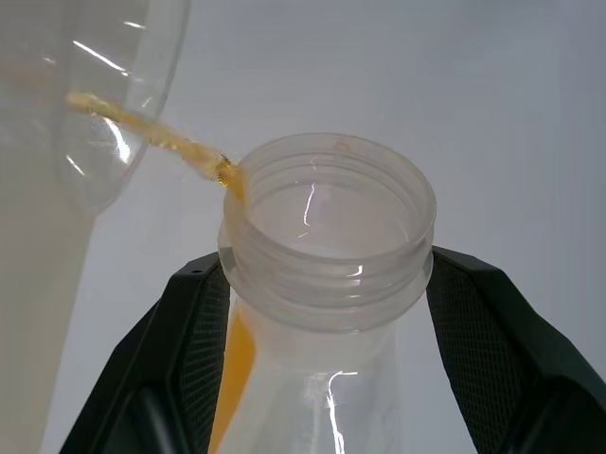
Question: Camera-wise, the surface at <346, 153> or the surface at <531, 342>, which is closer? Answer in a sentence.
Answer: Comparing the surface at <346, 153> and the surface at <531, 342>, the smaller distance from the camera belongs to the surface at <531, 342>.

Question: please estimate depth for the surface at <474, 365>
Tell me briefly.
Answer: The surface at <474, 365> lies at roughly 0.073m from the camera.

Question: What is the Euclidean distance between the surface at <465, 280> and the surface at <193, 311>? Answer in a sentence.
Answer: The direct distance between the surface at <465, 280> and the surface at <193, 311> works out to 0.055m.

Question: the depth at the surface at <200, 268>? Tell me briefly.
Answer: The surface at <200, 268> is at a depth of 0.079m.

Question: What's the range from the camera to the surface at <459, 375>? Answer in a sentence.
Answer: Looking through the camera, the surface at <459, 375> is about 0.079m away.

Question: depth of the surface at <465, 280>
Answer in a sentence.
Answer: Along the camera's viewing axis, the surface at <465, 280> is 0.078m out.

